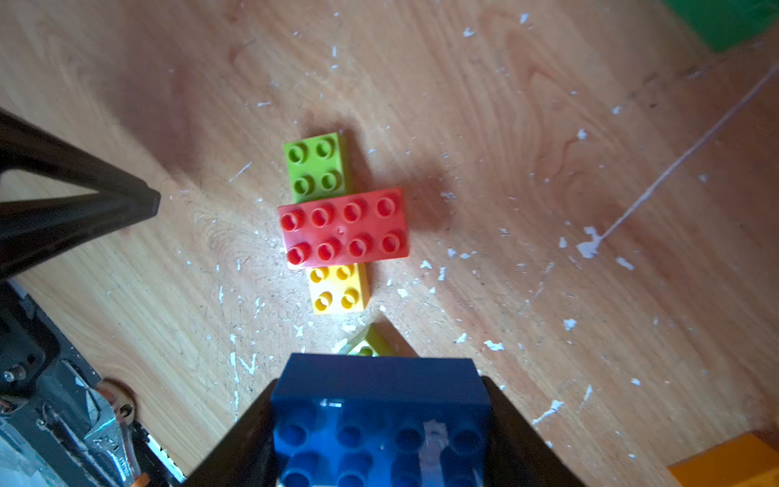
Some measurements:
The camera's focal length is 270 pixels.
end effector approach offset of the yellow brick near (339,288) (cm): 6.8
forward TCP travel left to the red lego brick near (345,230) (cm): 5.9
alignment offset from the gripper axis to the red lego brick near (345,230) (cm; use signs: + is left and down): [+1.9, -3.1]
tool tip to the blue brick near (355,408) (cm): 2.8
the yellow brick near (339,288) lateral side relative to the gripper: left
